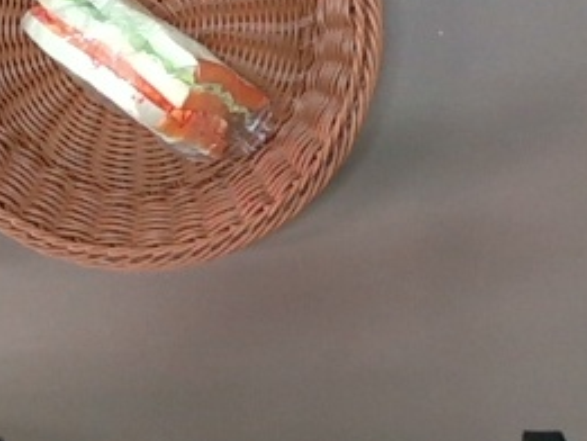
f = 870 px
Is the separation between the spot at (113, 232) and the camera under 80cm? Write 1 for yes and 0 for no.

1

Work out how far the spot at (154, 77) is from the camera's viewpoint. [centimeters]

44.9

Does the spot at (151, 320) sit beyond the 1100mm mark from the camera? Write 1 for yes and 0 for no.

0

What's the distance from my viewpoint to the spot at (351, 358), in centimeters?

61.0

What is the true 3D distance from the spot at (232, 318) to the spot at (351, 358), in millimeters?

86

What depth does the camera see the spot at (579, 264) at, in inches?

23.1

